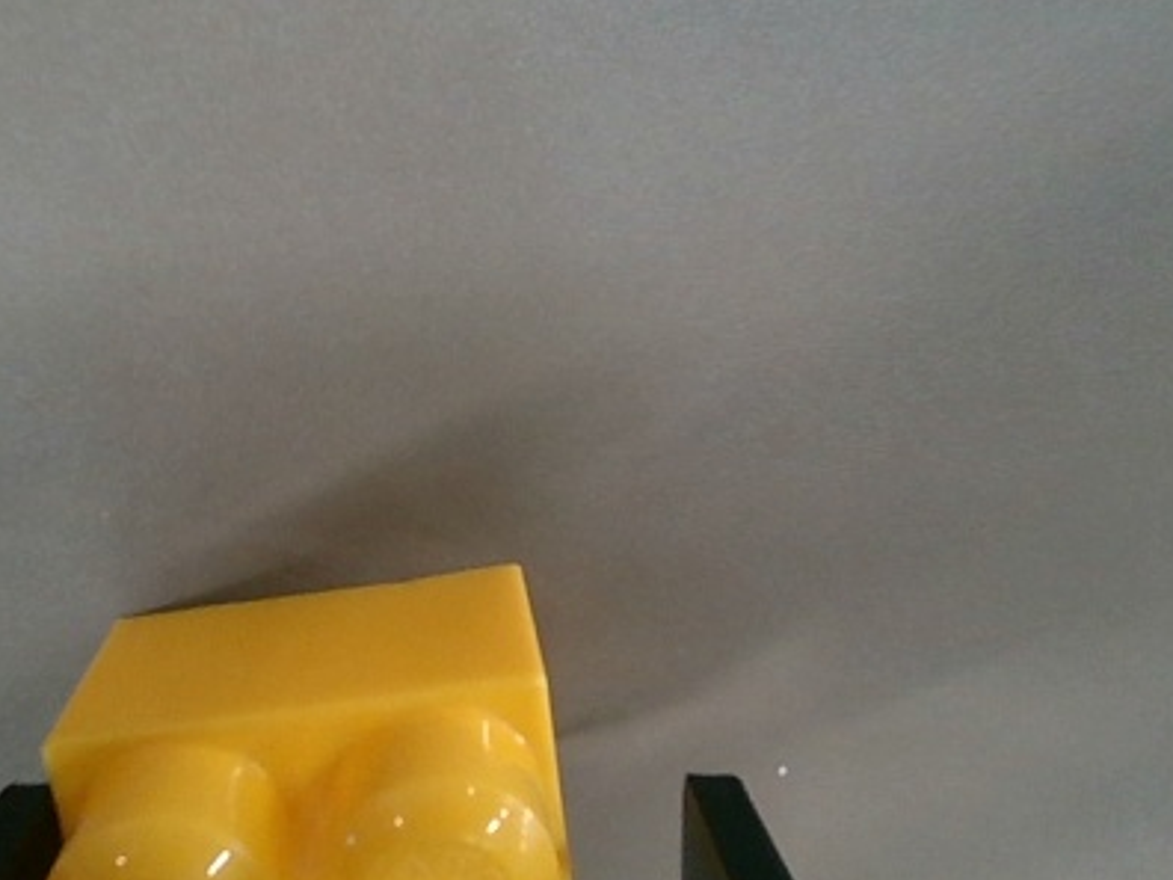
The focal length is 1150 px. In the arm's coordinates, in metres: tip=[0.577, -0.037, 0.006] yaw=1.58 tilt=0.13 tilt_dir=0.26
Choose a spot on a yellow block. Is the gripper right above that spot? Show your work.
Yellow block: pixel (333, 757)
Spot straight below the gripper: (378, 811)
Gap right in the image ≈ -0.004 m
Gap up in the image ≈ 0.022 m
Image right, in the arm's axes = (cos(yaw), sin(yaw)) = (cos(1.58), sin(1.58)) = (-0.009, 1.000)
Image up, in the arm's axes = (-sin(yaw), cos(yaw)) = (-1.000, -0.009)
Move = gap right · image right + gap up · image up = -0.004 · (-0.009, 1.000) + 0.022 · (-1.000, -0.009) = (-0.022, -0.004) m
New position = tip + move = (0.577, -0.037) + (-0.022, -0.004) = (0.555, -0.041) m
Distance to move = √((-0.022)² + (-0.004)²) = 0.022 m
Lined up (within 0.02 m)? 0.022 ≥ 0.02, so no
